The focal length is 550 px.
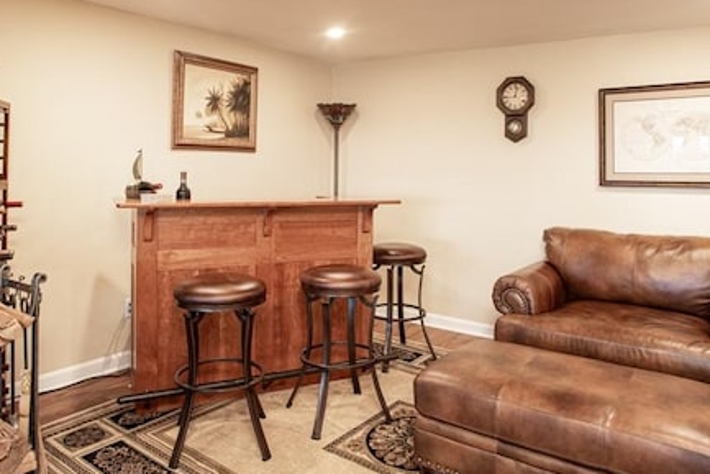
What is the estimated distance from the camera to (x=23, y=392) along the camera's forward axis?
225 centimetres

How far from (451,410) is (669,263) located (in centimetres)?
202

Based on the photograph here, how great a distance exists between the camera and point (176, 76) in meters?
3.99

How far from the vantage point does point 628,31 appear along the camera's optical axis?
3798mm

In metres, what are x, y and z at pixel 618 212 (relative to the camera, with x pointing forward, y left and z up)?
(3.99, -1.95, 0.18)

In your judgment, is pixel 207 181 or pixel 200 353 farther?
pixel 207 181

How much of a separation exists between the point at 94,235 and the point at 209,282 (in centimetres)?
142

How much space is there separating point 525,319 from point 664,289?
0.94 metres

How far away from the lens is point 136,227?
2.96m

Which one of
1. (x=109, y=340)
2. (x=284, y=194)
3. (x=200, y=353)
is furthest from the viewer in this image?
(x=284, y=194)

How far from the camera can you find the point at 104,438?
112 inches

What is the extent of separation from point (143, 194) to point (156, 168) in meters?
1.00

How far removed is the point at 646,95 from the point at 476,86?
1329mm

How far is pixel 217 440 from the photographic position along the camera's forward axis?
2.81 meters

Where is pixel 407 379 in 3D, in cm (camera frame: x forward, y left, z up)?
(364, -35, -92)

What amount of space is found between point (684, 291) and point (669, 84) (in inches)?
57.0

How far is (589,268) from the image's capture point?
12.0 feet

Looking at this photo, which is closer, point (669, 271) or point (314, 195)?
point (669, 271)

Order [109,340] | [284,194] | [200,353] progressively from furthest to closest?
[284,194] → [109,340] → [200,353]

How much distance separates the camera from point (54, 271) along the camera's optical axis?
3478 mm

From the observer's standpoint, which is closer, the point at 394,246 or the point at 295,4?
the point at 295,4

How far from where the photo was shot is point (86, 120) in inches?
140

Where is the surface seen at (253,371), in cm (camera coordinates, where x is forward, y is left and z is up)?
(343, 61, -81)
